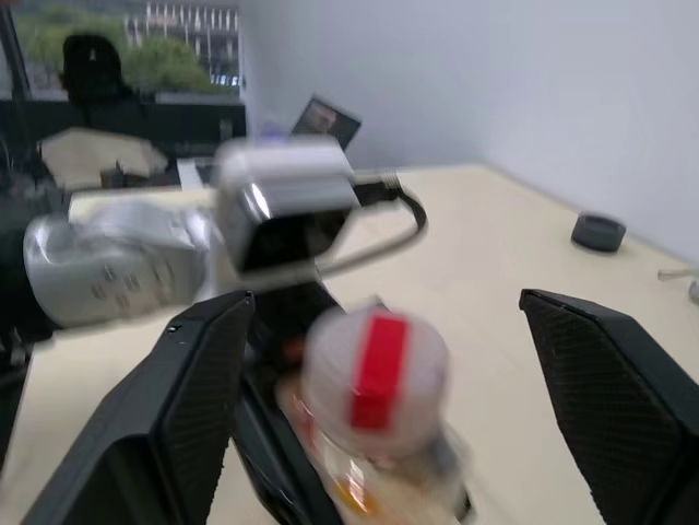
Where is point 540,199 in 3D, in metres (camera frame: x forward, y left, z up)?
(0.787, -0.359, 0.117)

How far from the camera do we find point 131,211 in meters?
0.236

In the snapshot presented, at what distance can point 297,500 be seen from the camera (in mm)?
123

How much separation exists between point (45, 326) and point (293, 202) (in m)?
0.184

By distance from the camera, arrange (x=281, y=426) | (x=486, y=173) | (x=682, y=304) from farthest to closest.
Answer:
(x=486, y=173), (x=682, y=304), (x=281, y=426)

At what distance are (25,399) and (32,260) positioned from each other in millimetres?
154

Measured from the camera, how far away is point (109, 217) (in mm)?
230

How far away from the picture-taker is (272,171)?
145 mm

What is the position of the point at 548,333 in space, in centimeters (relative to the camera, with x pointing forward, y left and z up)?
(9.1, -4.4, -1.5)

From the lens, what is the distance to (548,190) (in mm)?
799

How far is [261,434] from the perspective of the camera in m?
0.137

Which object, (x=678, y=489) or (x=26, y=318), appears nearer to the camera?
(x=678, y=489)

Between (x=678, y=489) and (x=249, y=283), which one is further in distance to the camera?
(x=249, y=283)

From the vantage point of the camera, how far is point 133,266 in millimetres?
224

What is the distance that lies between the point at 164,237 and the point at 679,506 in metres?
0.224

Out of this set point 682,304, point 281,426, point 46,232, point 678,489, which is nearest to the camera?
point 678,489

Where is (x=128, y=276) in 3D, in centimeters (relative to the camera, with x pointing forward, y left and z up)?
(22.5, 11.2, -0.7)

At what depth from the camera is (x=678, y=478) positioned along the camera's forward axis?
6.1cm

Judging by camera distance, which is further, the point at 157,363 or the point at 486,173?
the point at 486,173

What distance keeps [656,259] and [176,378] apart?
0.726 meters

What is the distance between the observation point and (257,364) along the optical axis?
0.152m

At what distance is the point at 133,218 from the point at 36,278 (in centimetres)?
5.5

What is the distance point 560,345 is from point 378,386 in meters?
0.039
